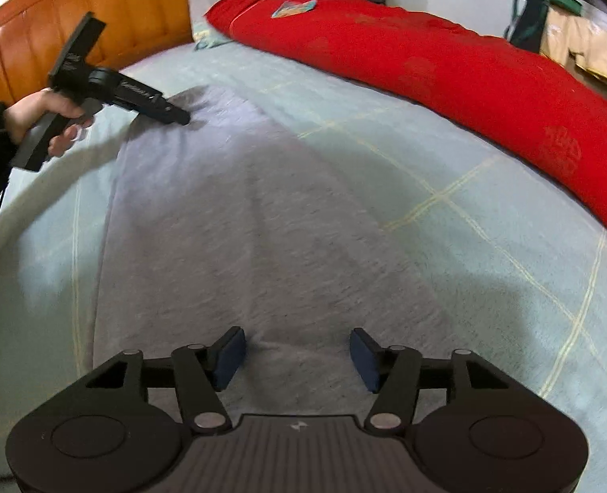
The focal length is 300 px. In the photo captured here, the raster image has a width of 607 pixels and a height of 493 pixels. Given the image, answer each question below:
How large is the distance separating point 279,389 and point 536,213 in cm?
29.4

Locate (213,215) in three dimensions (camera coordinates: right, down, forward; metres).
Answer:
(-0.071, -0.026, 0.230)

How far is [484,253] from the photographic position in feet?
0.683

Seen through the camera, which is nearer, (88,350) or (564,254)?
(88,350)

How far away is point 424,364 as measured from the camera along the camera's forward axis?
84 mm

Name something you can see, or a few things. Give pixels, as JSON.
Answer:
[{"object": "wooden headboard", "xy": [67, 30]}]

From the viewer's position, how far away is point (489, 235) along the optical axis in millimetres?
221

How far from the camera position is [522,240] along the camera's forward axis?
21.6 cm

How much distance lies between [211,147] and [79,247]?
0.170 metres

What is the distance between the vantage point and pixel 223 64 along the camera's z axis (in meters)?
0.570

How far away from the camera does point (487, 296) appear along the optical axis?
0.602 ft

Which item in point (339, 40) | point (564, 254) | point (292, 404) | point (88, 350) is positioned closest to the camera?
point (292, 404)

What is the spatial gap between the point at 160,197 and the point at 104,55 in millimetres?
1002

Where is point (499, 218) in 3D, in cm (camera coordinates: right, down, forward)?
(18.1, -2.9, 23.4)

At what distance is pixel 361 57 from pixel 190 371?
19.20 inches

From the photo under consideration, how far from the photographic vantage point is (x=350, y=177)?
270 millimetres

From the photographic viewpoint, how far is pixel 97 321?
171mm

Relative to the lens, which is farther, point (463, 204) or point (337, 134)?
point (337, 134)
